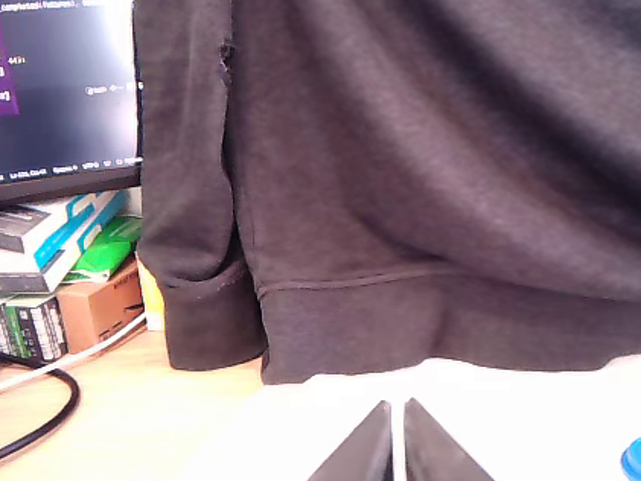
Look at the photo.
**Question:** Guess how far the spot at pixel x=28, y=314 is from the lens. (Unit: centimeters)
**Answer:** 56.6 centimeters

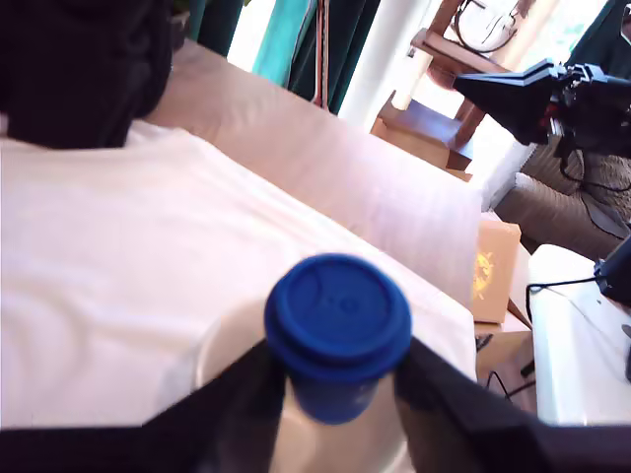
**Question:** Guess how far the spot at pixel x=244, y=439 is from the lens. (Unit: centimeters)
**Answer:** 9.2 centimeters

